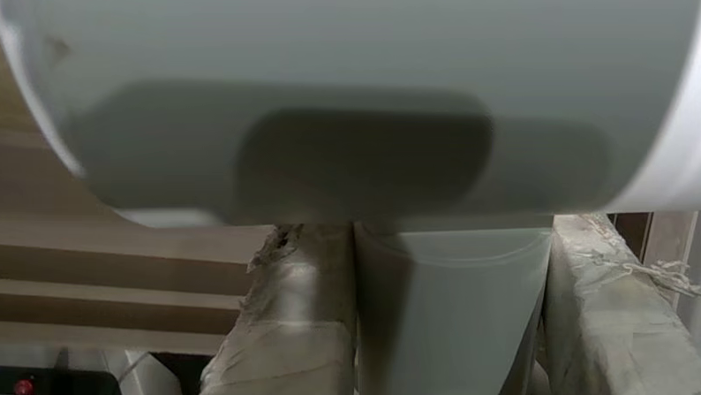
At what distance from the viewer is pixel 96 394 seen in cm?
87.1

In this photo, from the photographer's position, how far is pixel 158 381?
2.868 feet

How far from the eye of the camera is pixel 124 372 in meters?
0.87

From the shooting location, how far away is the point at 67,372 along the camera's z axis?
2.812 ft
